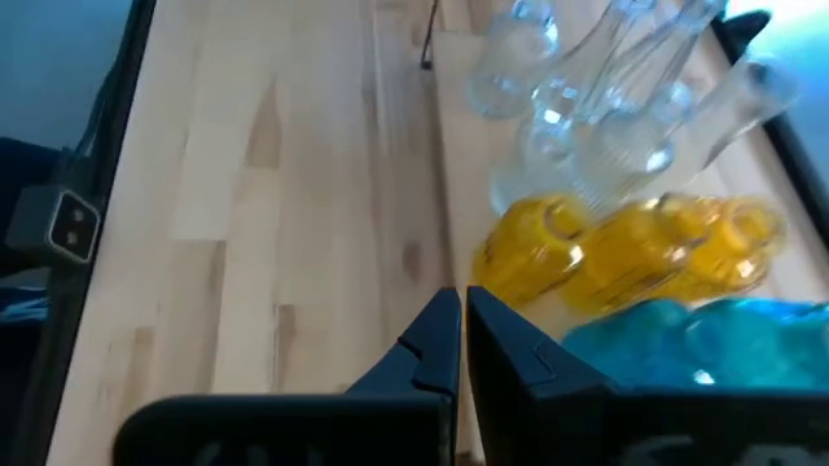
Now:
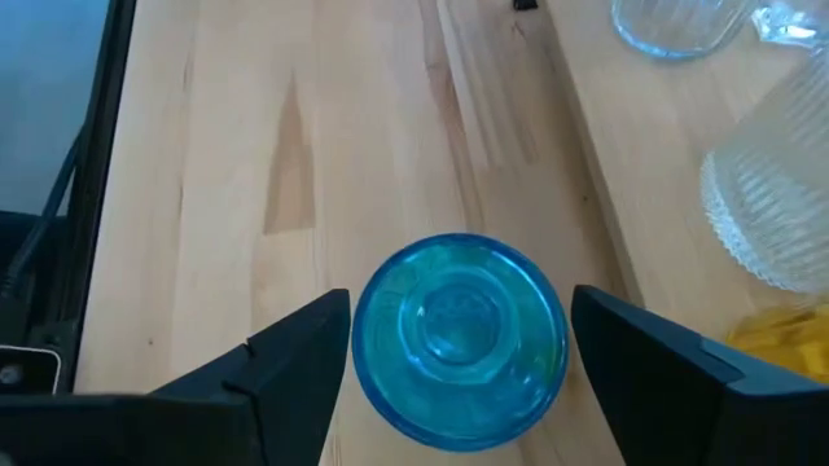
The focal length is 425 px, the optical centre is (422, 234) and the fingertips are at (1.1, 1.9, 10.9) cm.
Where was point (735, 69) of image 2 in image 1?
[519, 128]
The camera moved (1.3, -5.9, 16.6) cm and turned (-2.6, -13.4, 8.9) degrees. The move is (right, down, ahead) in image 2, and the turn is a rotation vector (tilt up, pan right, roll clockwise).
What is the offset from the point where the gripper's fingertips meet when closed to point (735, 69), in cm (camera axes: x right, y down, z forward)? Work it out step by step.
Match in image 1: (519, 128)
Lens distortion: small
With the camera's turn undone = (519, 128) rotated by (2.6, 13.4, -8.9) degrees = (612, 74)
Shift in x = 612 - 735 = -123 px
Pixels from centre = 612 - 422 = 190 px
Depth = (focal length · move right - pixels from centre · move ahead) / shift = (425 · 1.3 - 190 · 16.6) / (-123) = (552.5 - 3154) / (-123) = -2601.5 / (-123) = 21.2 cm
Right of the camera ≈ 15.8 cm
Down from the camera ≈ -8.3 cm
From the fingertips = (right, down, depth) - fingertips = (15.8, -8.3, 21.2) - (1.1, 1.9, 10.9) = (14.7, -10.2, 10.3) cm
Would closing now pinch that exact spot? no
